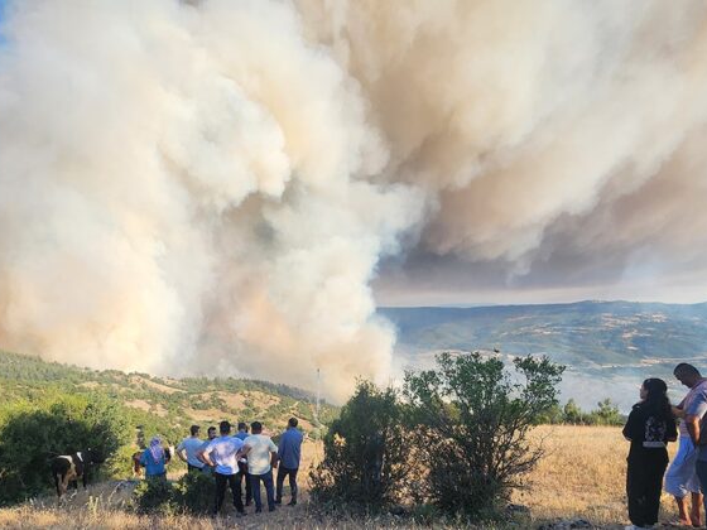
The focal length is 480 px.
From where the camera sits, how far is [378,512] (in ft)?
24.7

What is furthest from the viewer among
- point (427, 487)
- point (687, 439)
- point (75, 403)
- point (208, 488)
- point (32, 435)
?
point (75, 403)

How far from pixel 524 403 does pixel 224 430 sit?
523 centimetres

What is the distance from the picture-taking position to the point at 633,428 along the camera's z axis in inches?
242

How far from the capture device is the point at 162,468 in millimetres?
10099

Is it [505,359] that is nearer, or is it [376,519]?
[376,519]

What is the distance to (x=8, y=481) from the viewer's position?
1743 cm

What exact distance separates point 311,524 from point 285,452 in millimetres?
2504

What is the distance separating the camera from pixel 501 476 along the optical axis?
7075 mm

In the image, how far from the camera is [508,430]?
23.4 feet

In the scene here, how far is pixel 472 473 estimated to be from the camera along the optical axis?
278 inches

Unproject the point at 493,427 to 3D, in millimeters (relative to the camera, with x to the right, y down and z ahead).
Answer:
(2095, 2434, 7159)

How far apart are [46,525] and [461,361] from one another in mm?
6703

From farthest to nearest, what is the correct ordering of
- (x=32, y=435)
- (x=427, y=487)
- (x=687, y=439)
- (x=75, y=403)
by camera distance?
(x=75, y=403)
(x=32, y=435)
(x=427, y=487)
(x=687, y=439)

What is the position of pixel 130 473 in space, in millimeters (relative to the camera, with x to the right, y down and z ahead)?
(-10899, 10304, 24278)

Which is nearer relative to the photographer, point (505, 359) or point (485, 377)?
point (485, 377)

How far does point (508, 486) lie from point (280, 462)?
429 centimetres

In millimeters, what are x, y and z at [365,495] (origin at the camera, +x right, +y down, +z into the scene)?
(204, 3679, 7711)

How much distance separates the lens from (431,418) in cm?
741

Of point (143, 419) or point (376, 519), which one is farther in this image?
point (143, 419)

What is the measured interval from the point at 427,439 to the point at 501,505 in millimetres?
1494

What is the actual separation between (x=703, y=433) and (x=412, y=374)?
3.94m

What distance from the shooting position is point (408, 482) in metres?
7.92
